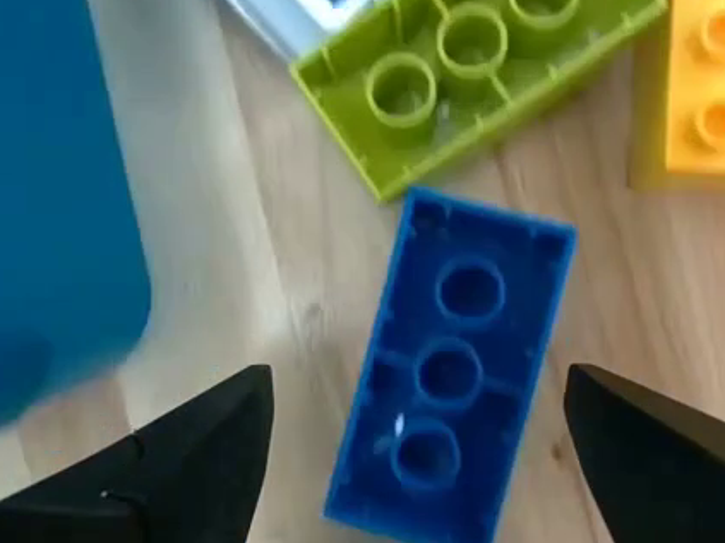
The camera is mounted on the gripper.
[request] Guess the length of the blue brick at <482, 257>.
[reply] 6.3 centimeters
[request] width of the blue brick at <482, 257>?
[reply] 3.1 centimeters
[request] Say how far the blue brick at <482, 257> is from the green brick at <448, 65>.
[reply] 3.6 centimeters
